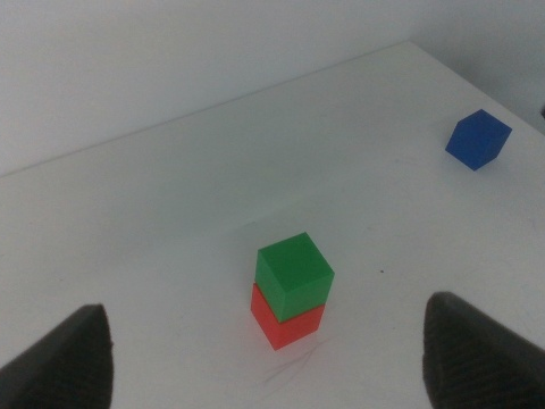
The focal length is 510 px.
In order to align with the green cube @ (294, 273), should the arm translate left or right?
Right

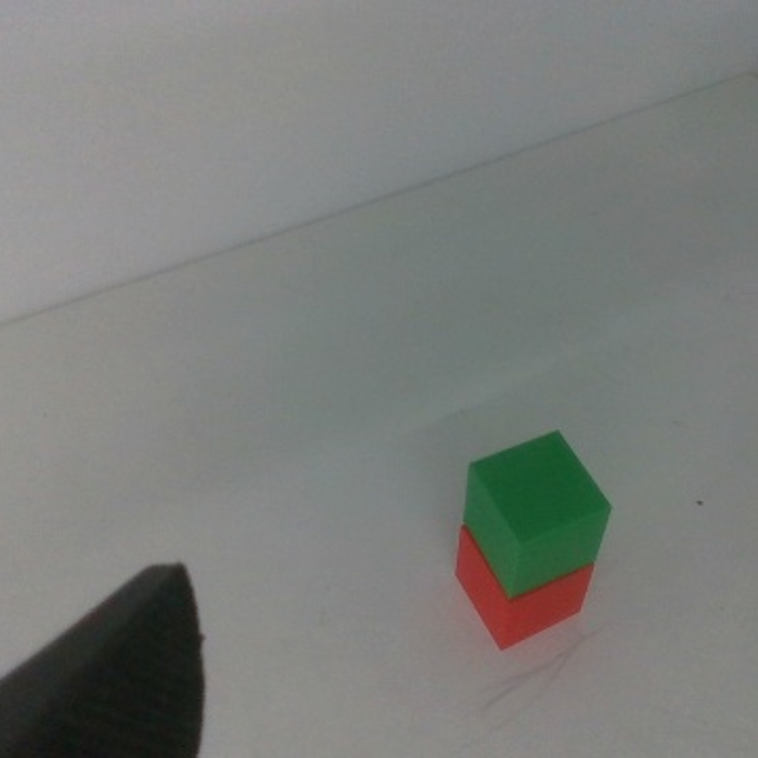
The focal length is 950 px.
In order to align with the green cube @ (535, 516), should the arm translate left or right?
Right

